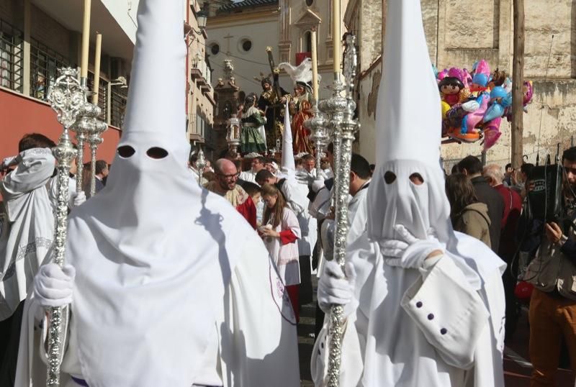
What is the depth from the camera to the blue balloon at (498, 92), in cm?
1436.7
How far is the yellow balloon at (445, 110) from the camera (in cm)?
1350.8
